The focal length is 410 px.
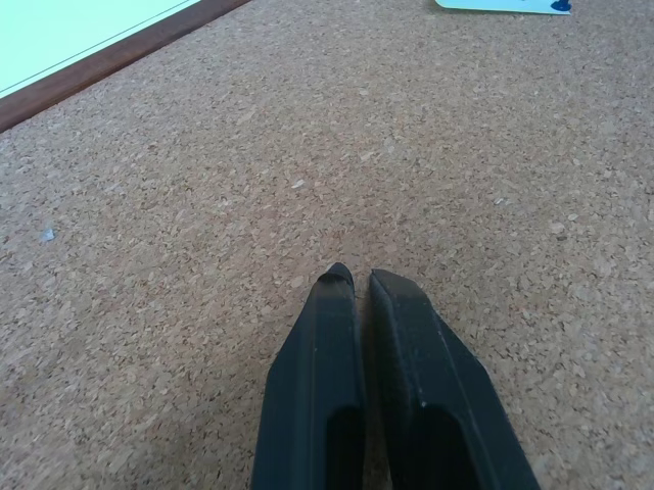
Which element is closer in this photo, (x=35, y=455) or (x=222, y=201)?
(x=35, y=455)

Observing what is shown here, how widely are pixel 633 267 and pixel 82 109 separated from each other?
194 millimetres

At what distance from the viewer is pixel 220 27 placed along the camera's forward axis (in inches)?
7.44

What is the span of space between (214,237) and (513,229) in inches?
3.37

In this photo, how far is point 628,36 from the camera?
6.64 inches

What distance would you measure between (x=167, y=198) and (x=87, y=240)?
26 millimetres

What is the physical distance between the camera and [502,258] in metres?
0.108

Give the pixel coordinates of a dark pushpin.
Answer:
(558, 5)

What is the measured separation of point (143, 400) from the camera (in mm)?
91

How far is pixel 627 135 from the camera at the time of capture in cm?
13.4

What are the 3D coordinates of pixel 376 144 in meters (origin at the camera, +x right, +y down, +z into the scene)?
(0.017, -0.035, 0.136)

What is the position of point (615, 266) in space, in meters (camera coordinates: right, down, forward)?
(0.076, 0.005, 0.105)

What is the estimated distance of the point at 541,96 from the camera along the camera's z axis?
14.7 cm

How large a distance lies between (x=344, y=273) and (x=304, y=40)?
125 mm

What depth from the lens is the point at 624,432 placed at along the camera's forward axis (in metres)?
0.083

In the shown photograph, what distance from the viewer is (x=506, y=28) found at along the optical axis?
0.177 m

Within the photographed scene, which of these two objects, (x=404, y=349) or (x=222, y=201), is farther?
(x=222, y=201)

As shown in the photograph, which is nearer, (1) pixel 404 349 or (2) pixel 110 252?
(1) pixel 404 349
